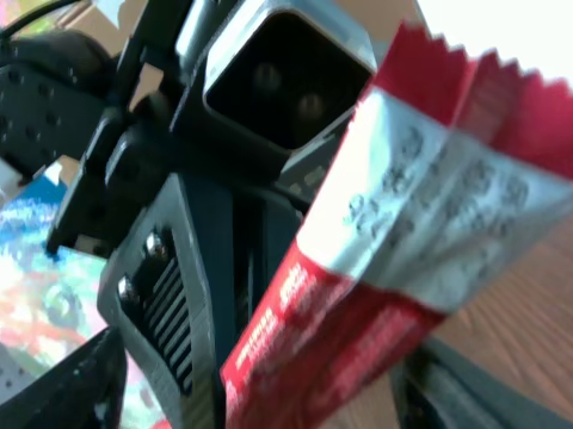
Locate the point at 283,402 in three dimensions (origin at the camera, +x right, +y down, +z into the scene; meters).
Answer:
(-0.001, 0.035, 0.072)

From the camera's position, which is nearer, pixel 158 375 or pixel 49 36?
pixel 158 375

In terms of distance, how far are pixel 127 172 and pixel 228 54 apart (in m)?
0.050

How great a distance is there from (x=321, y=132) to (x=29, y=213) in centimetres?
86.7

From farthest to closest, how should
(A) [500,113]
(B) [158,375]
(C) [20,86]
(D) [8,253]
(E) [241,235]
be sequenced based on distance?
(D) [8,253]
(C) [20,86]
(E) [241,235]
(B) [158,375]
(A) [500,113]

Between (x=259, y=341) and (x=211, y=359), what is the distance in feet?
0.105

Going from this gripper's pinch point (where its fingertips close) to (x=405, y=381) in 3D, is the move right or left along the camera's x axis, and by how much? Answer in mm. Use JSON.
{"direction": "right", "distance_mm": 36}

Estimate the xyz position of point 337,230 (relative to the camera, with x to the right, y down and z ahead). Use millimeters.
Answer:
(7, 2, 52)

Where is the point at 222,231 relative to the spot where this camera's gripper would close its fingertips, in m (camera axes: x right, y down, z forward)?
(-0.009, -0.029, 0.022)

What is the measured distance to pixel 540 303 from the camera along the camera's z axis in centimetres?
47.1

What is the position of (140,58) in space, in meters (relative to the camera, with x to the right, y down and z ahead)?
(-0.070, -0.075, 0.178)

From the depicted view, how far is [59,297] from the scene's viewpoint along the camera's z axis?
0.917m

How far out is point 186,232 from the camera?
0.360ft

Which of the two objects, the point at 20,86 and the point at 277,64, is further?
the point at 20,86

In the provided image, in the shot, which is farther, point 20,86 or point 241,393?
point 20,86

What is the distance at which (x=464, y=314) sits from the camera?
50.9 cm

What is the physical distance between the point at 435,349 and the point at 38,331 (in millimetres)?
1132

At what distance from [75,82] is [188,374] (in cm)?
14.5

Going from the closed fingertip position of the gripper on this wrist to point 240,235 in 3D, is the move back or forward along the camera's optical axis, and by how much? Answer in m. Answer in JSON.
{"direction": "forward", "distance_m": 0.045}

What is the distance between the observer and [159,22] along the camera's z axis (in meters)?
0.177

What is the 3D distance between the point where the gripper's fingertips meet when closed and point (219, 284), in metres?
0.020

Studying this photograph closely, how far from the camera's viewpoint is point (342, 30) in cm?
11.7

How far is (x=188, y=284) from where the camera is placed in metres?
0.105

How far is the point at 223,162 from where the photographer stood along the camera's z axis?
146 millimetres

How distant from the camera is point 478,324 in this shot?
491mm

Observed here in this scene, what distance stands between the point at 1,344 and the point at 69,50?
0.291m

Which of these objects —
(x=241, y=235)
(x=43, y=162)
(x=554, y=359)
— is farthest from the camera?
(x=554, y=359)
